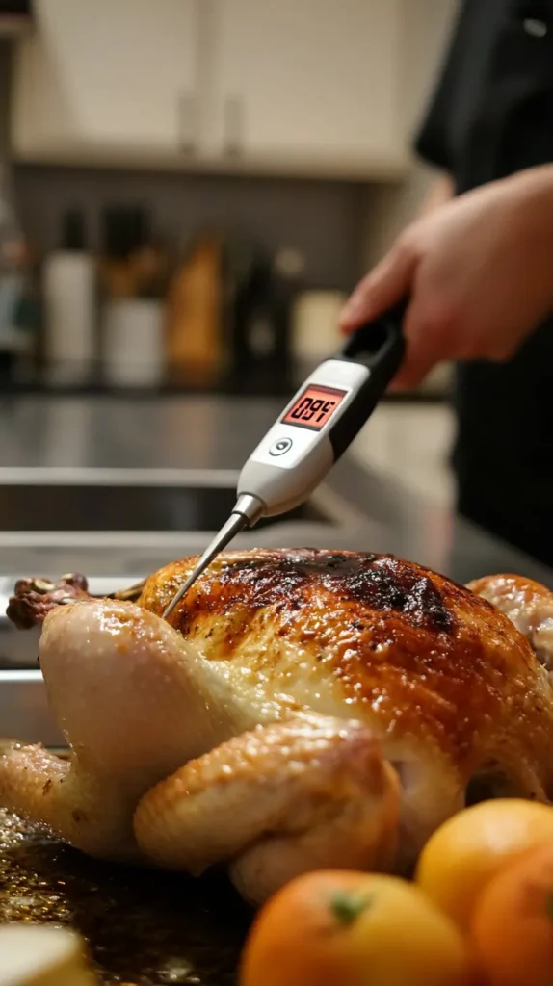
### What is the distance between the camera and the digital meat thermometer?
80.8 cm

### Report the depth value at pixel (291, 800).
70.5 cm

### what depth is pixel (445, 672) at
73.2 cm

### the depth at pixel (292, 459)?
79.6 cm

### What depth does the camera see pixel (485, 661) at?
73.8 cm

